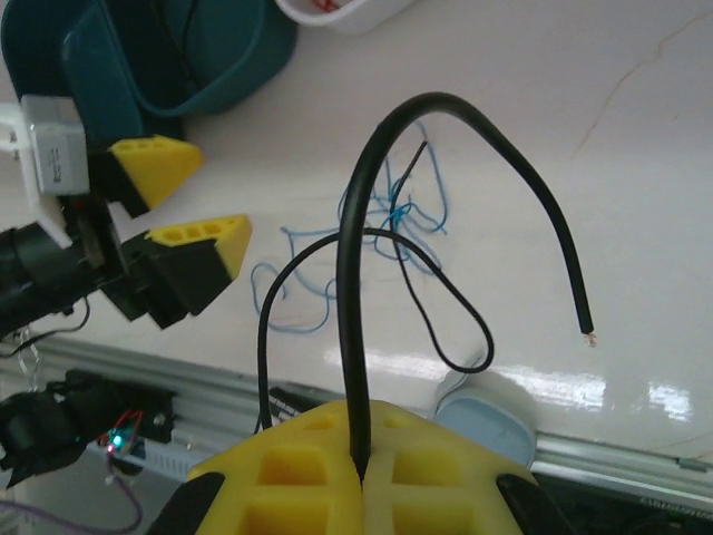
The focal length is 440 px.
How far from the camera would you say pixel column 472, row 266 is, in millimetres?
357 mm

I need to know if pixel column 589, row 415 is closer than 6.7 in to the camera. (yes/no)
No

